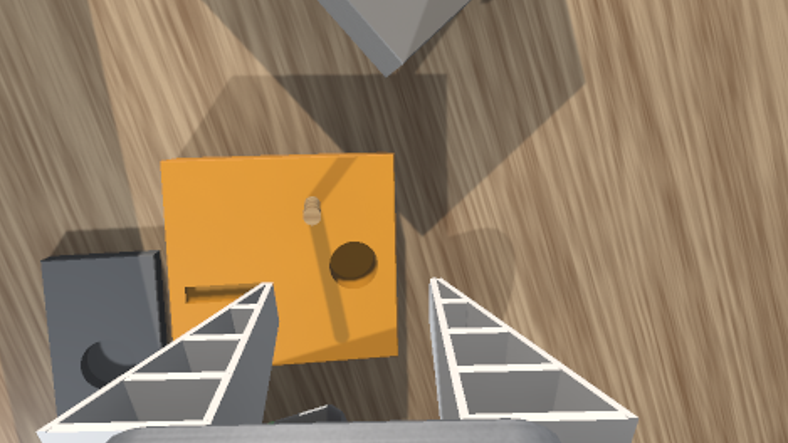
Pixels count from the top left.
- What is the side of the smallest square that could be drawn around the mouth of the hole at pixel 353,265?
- roughly 2 cm
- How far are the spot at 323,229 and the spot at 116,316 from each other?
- roughly 10 cm
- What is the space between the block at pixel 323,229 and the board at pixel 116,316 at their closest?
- roughly 1 cm
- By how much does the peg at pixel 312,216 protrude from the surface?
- roughly 3 cm
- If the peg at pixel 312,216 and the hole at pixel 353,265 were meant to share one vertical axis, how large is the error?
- roughly 3 cm
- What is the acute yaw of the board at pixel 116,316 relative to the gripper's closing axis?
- roughly 90 deg
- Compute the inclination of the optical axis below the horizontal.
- roughly 76 deg
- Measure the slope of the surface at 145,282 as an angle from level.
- roughly 0 deg
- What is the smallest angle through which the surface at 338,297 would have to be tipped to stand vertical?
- roughly 89 deg
